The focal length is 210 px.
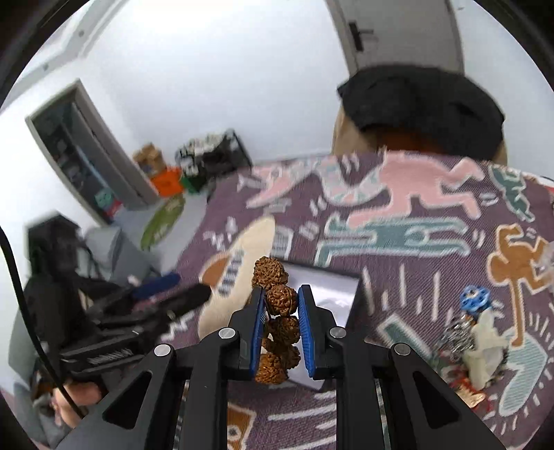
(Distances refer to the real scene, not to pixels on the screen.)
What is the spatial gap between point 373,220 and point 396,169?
4.44 inches

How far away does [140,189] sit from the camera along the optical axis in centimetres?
229.9

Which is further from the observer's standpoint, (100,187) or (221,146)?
(100,187)

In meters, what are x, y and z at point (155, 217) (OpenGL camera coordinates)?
(-1.467, 0.240, -2.191)

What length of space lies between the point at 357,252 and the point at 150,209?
284.7 cm

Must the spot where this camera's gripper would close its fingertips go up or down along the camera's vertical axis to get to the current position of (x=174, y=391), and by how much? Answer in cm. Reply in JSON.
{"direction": "down", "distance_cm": 1.7}

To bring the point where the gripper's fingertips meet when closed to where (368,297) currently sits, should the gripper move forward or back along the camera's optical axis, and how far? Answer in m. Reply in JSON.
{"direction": "forward", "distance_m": 0.099}

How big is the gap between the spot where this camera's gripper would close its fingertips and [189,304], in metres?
0.07

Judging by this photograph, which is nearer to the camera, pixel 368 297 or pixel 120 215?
pixel 368 297

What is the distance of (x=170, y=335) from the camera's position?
0.906ft

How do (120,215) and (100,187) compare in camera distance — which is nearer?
(100,187)

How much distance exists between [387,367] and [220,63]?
1837 mm

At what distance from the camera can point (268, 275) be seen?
0.442 ft

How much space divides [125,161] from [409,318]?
2.83 m

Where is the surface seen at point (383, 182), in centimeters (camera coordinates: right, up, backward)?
(17.7, 9.5, -32.8)

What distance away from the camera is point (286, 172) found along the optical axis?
411 millimetres

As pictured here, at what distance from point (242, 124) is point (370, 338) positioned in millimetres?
1809

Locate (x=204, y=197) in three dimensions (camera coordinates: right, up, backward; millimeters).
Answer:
(-763, 409, -2017)

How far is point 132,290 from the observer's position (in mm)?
179

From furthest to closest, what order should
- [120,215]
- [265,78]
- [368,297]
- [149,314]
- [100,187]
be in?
[120,215] > [100,187] > [265,78] > [368,297] > [149,314]

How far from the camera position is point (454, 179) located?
268 millimetres

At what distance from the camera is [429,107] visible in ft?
1.18

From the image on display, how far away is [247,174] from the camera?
449 millimetres

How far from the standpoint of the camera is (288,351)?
0.380ft

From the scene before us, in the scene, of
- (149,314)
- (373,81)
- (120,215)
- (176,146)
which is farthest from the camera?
(120,215)

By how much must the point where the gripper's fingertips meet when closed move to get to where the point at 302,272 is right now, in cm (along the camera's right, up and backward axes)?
(2.3, -0.1, -10.2)

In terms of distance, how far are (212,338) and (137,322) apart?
2.82 inches
